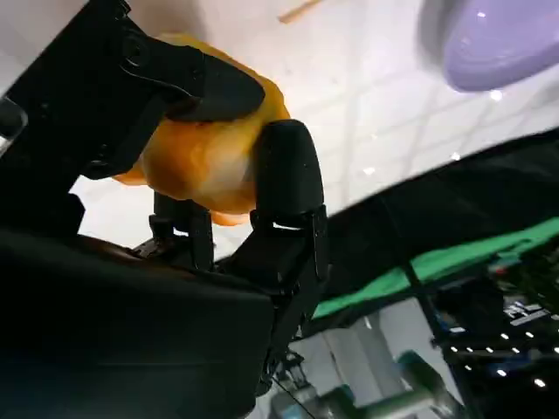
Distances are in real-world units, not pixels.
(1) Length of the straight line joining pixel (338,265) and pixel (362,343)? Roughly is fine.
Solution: Approximately 87 cm.
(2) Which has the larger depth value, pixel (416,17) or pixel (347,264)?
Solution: Pixel (347,264).
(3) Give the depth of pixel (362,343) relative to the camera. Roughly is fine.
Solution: Approximately 153 cm.
